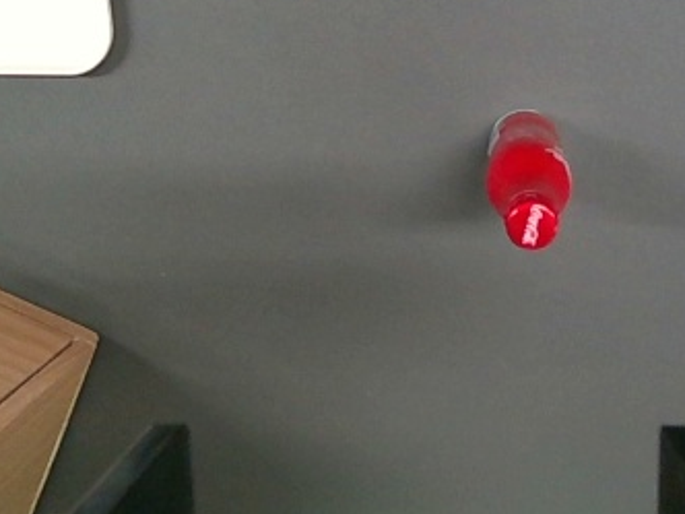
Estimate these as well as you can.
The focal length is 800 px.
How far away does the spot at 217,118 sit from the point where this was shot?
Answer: That's 61.6 cm.
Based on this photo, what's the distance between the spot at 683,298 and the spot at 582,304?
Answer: About 8.0 cm apart.
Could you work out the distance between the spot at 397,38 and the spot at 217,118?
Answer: Around 15.1 cm, point to point.
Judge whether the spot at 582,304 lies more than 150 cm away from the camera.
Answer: Nope.
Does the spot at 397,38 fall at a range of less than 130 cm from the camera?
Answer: Yep.
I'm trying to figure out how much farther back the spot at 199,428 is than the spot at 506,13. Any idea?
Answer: 17.3 cm behind.
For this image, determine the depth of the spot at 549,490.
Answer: That's 68.4 cm.
